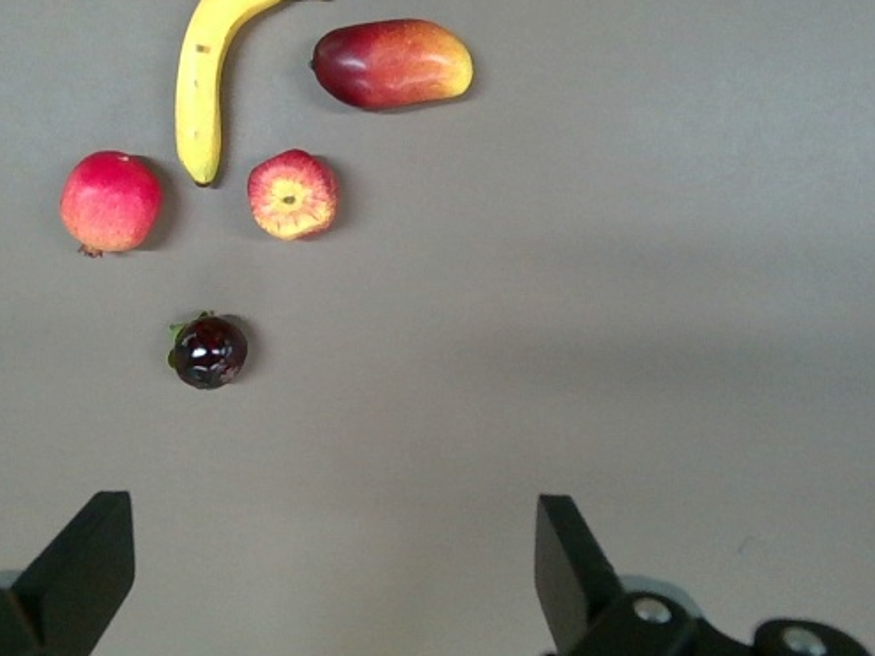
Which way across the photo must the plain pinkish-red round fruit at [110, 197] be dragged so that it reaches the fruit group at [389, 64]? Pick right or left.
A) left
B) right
B
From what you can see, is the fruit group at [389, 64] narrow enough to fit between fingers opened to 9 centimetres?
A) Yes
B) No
A
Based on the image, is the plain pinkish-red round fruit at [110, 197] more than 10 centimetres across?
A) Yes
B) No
B
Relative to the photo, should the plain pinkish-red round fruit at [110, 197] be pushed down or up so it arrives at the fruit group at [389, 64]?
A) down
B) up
B
